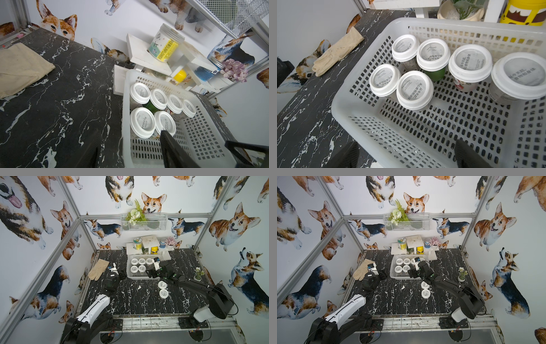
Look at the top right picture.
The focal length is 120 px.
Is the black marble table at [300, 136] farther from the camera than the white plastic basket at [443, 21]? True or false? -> true
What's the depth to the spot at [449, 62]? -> ~23.2 centimeters
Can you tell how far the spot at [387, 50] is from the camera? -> ~30.2 centimeters
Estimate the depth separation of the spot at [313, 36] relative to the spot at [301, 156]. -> ~19.6 centimeters
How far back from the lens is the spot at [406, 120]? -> ~27.6 centimeters
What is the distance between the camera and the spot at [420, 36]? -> ~29.1 centimeters
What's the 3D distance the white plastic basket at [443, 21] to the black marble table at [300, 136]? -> ~50.4 centimeters
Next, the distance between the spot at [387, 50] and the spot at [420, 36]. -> ~9.2 centimeters
